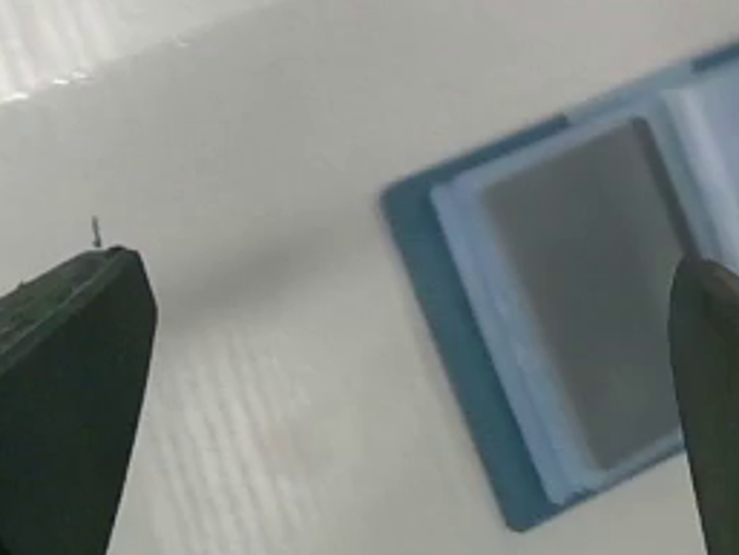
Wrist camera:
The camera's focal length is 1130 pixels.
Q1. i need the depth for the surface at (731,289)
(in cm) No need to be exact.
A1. 12 cm.

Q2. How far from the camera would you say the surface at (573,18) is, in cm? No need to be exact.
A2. 31 cm.

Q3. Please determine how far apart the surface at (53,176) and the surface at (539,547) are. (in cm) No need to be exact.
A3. 17 cm.

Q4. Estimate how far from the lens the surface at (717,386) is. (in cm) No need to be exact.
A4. 12 cm.

